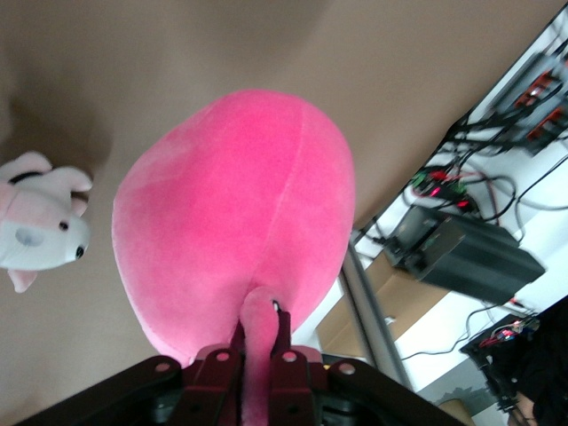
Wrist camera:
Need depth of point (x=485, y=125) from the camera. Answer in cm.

54.7 cm.

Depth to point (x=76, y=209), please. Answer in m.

0.504 m.

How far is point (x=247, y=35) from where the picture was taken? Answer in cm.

42.3 cm.

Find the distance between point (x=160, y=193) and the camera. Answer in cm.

17.2 cm.

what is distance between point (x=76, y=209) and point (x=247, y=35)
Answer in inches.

13.6 in.

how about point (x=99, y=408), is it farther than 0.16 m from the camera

Nope.

